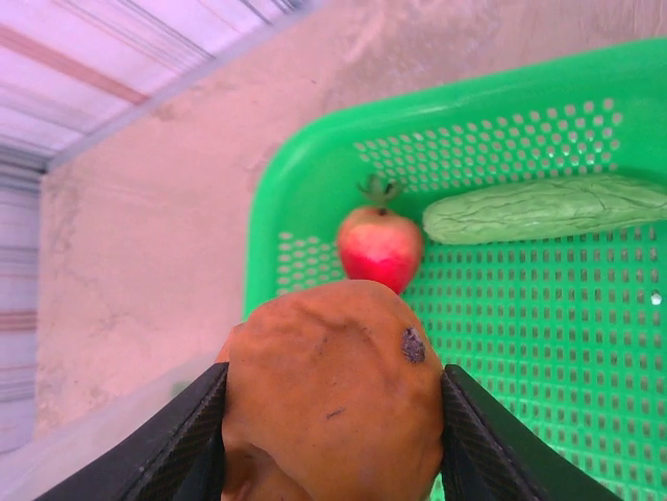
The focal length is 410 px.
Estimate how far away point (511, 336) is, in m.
0.258
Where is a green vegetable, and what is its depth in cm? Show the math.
Location: (552, 208)
Edge pixels: (541, 179), (548, 237)
Apparent span = √((548 − 541)² + (237 − 179)²) = 58 px
Physical span ≈ 3.3 cm
Depth = focal length × physical span / apparent span = 410 × 3.3 / 58 = 23.3 cm
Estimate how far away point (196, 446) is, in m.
0.072
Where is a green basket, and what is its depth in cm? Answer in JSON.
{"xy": [552, 323], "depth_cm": 24.6}
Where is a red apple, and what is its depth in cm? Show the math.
Location: (380, 244)
Edge pixels: (345, 219), (423, 250)
Apparent span = √((423 − 345)² + (250 − 219)²) = 84 px
Physical span ≈ 5.6 cm
Depth = focal length × physical span / apparent span = 410 × 5.6 / 84 = 27.3 cm
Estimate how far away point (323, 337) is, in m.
0.091
